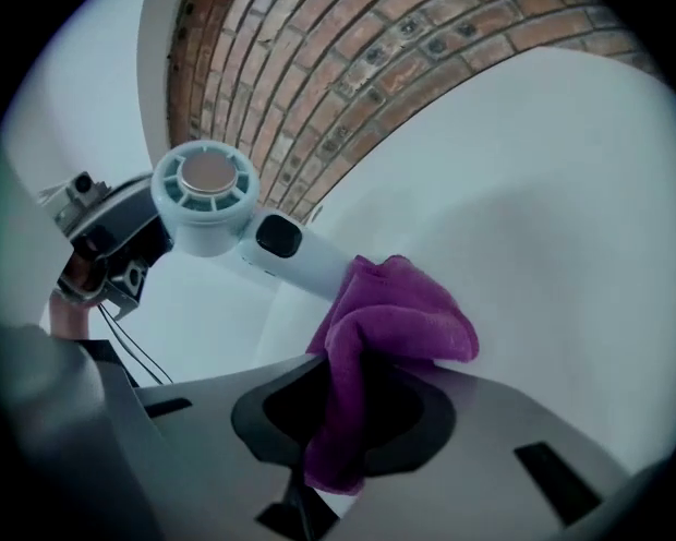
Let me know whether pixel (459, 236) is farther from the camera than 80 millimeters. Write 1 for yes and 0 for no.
1

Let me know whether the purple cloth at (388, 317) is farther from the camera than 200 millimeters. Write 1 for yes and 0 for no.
0

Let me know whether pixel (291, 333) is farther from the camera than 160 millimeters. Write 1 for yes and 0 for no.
1

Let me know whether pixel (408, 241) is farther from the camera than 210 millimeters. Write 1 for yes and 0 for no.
0

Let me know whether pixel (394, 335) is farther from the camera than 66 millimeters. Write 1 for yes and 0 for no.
1

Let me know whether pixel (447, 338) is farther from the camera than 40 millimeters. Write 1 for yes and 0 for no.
1

